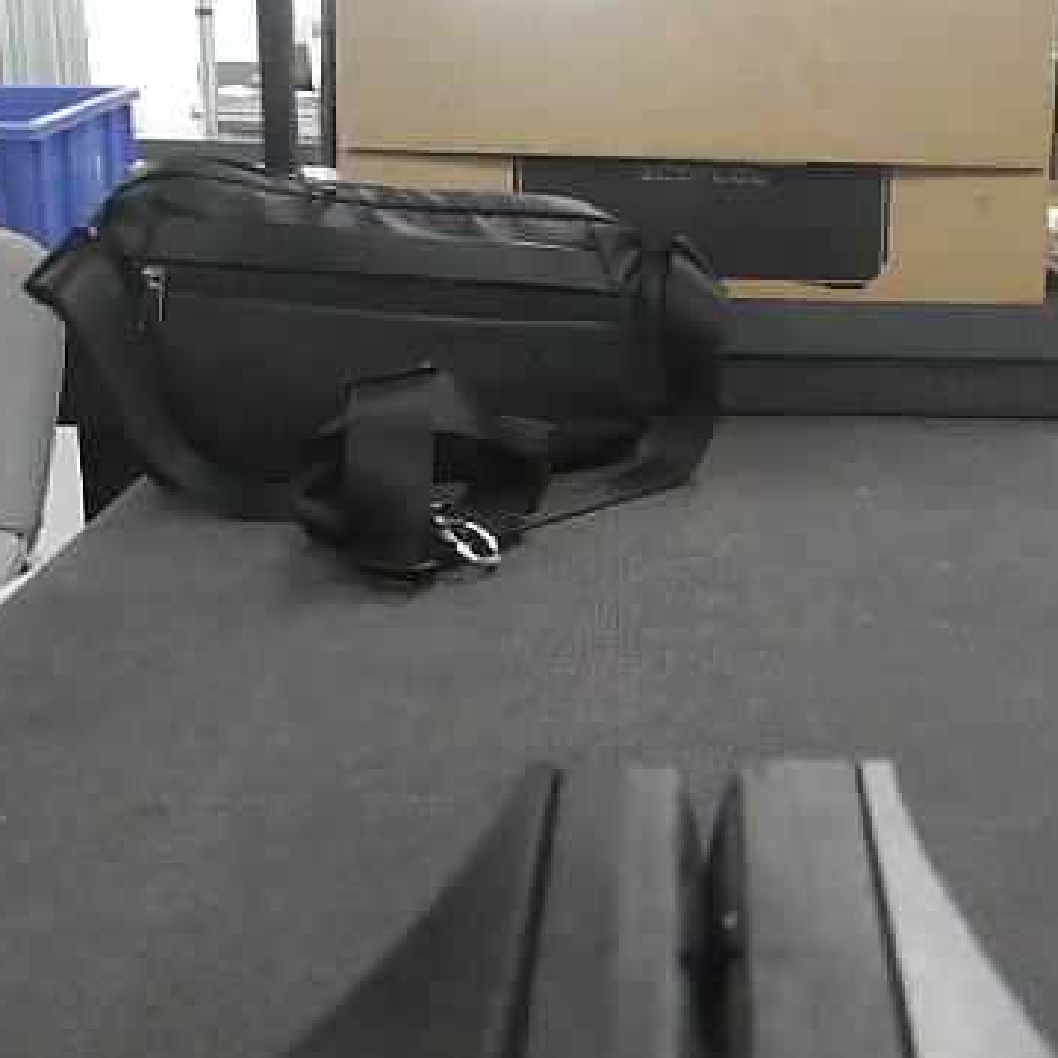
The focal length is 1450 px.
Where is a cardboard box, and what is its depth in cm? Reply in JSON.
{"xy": [820, 119], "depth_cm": 89.5}
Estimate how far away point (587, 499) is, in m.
0.74
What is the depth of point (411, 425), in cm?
63.5
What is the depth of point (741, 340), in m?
0.90
